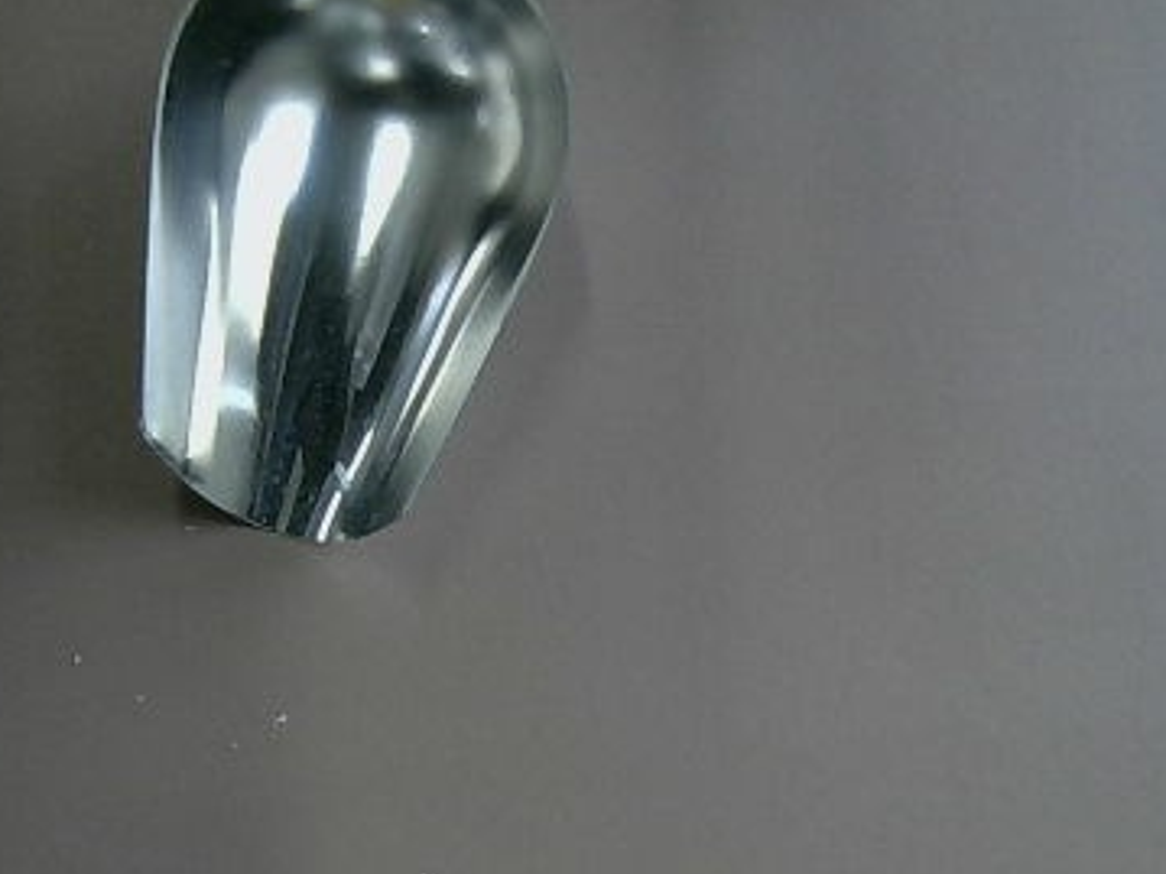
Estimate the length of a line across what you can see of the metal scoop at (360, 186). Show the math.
Actual span ~ 9.5 cm
Endpoints: (147, 177), (553, 195)
Span in pixels = sqrt((553 - 147)**2 + (195 - 177)**2) = 406 px
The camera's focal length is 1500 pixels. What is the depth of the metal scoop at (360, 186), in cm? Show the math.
Distance = focal length * actual span / span in pixels = 1500 * 9.5 / 406 = 35.1 cm
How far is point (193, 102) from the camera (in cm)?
35.3
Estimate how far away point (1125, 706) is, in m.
0.39
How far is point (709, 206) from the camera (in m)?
0.39
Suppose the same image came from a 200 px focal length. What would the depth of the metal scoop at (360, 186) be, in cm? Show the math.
Distance = focal length * actual span / span in pixels = 200 * 9.5 / 406 = 4.7 cm
